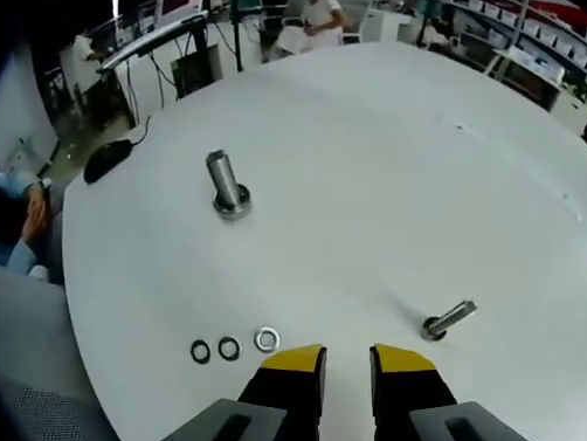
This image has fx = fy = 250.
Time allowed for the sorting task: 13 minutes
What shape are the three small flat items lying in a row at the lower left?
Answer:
They are round rings with a hole in the middle.
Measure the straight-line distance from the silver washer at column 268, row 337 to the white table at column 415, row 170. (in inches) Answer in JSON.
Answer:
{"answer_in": 9.1}
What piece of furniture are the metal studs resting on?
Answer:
Table
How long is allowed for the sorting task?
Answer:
The sorting task is allowed 13 minutes.
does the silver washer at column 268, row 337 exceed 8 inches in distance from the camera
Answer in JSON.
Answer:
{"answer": false}
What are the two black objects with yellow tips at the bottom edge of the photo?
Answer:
They are the fingers of a gripper.
